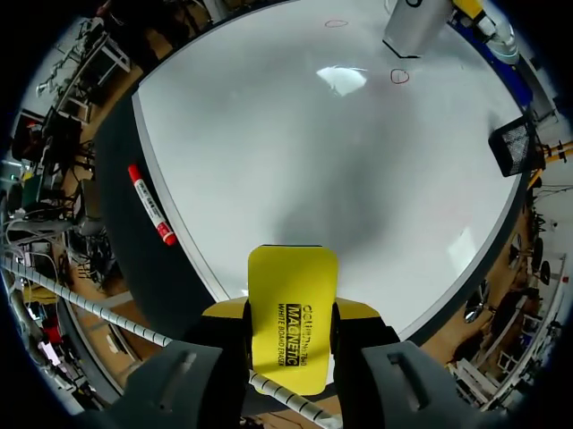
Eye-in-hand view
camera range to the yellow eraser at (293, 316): 0.088 m
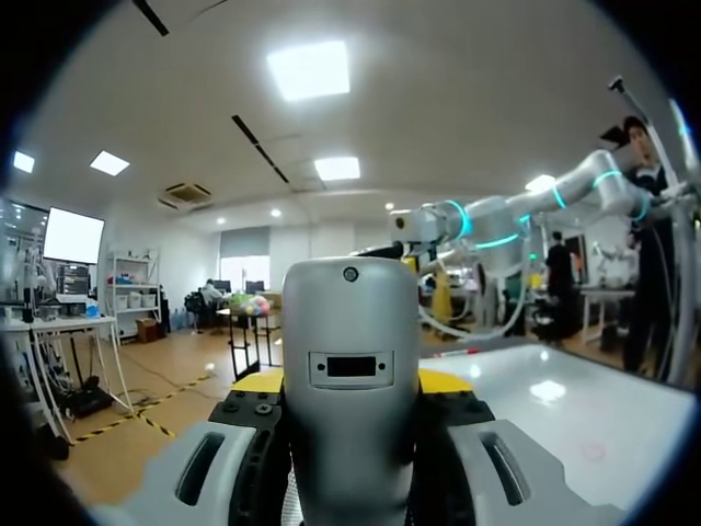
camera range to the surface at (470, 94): 1.546 m
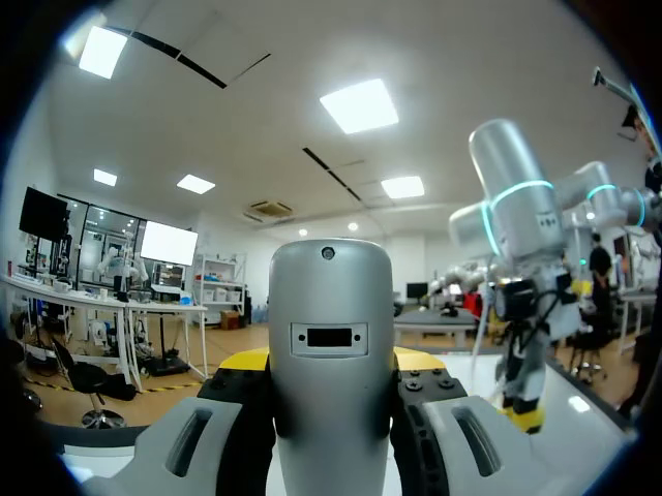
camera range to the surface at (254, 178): 3.151 m
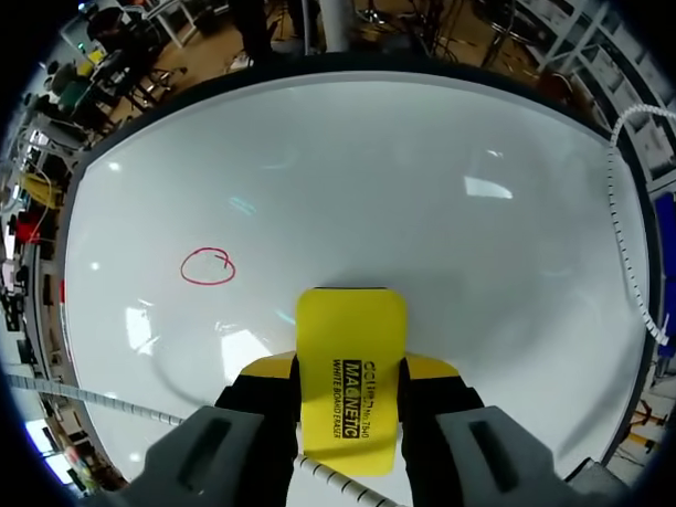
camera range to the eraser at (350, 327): 0.090 m
